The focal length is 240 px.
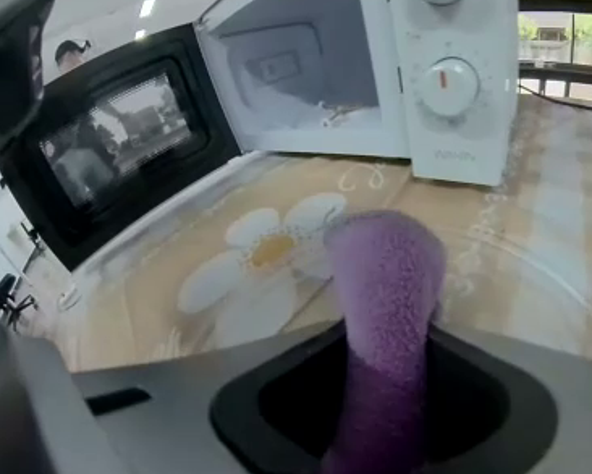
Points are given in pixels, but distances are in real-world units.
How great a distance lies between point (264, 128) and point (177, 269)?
0.272 m

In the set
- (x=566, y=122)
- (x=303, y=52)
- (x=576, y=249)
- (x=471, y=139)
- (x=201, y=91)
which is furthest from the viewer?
(x=303, y=52)

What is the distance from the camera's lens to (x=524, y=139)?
192 millimetres

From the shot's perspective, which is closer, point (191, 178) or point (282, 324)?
point (282, 324)

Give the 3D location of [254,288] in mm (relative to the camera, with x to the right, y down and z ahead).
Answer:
(-32, 39, 196)

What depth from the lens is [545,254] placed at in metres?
0.101

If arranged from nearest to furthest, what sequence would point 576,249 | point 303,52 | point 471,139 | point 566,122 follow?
point 576,249 → point 471,139 → point 566,122 → point 303,52

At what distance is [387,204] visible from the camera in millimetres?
206

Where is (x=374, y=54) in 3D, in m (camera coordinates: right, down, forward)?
(0.060, -0.165, 0.174)

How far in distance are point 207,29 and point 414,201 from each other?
39.9 cm

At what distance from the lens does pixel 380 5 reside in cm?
13.8

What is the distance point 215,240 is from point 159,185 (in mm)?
198

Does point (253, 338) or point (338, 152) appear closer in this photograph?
point (253, 338)

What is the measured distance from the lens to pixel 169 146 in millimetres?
385

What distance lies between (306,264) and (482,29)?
208mm

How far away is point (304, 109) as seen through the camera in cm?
46.7

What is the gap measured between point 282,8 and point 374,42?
0.744 feet

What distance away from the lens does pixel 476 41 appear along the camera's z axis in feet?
0.302

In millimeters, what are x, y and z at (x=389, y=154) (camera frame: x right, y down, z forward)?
(98, -90, 241)

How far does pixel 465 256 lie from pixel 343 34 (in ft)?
1.622

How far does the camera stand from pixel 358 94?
42.8cm

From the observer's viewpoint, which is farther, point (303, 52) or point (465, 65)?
point (303, 52)

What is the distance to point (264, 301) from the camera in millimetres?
182
